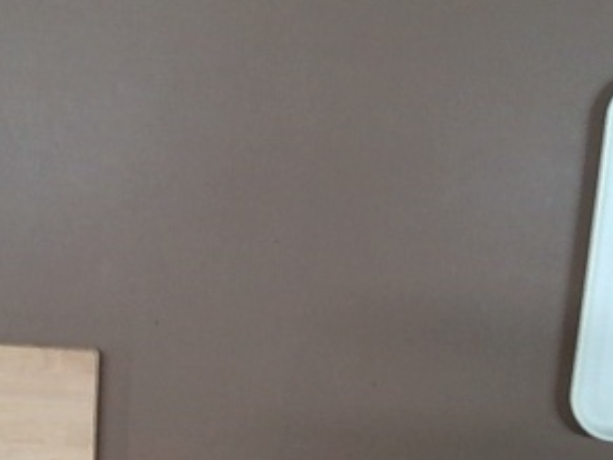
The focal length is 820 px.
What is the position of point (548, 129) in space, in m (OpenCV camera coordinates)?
(0.170, -0.069, 0.618)

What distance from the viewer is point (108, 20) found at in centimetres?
58.5

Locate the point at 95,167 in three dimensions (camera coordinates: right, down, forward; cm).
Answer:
(-15.2, -4.5, 58.6)

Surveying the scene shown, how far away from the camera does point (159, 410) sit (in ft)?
1.946

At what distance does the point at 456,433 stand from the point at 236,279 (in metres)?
0.201

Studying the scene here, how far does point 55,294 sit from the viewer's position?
0.584 metres

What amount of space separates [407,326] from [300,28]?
0.741 feet

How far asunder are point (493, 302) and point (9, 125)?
1.229 ft

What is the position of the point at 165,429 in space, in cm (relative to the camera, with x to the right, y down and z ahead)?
(-10.6, 14.9, 59.4)

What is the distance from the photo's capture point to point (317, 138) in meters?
0.601

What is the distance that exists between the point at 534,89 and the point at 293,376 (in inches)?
10.47

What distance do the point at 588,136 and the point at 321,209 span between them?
197mm

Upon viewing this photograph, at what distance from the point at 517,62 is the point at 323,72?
137 mm

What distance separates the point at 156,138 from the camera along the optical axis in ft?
1.935

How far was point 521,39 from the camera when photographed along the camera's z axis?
2.016ft

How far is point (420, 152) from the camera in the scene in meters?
0.609

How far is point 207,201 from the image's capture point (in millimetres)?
594

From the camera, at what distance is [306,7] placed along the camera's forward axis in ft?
1.964
